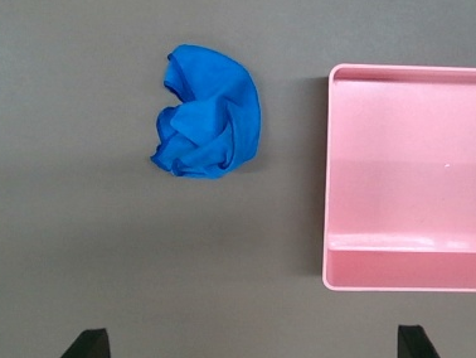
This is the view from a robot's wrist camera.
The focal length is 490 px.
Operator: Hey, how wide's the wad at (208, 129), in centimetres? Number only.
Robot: 12.0
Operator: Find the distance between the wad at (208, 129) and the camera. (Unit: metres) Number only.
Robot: 0.564
